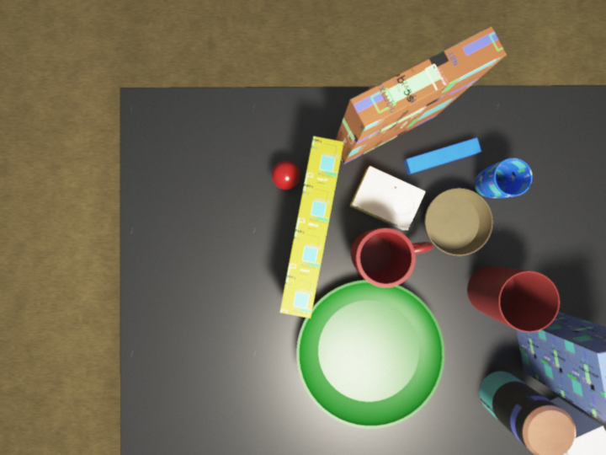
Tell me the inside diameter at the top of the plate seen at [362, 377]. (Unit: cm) ~22 centimeters
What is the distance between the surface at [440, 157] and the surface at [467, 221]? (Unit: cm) ~11 centimeters
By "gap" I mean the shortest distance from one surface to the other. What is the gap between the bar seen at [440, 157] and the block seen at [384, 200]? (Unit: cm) ~2 centimeters
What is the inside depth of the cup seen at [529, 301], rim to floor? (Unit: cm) ~10 centimeters
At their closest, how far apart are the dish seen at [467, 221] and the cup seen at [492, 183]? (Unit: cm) ~1 centimeter
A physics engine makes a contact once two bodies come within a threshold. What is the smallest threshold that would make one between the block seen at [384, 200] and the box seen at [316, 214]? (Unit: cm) ~3 centimeters
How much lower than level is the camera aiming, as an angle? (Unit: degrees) ~89°
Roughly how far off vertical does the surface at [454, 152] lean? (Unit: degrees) ~90°
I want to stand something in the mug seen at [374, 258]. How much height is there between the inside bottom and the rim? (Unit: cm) ~10 centimeters
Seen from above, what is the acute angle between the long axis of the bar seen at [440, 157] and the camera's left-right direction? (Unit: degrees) ~17°
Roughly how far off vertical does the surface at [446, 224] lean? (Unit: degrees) ~90°
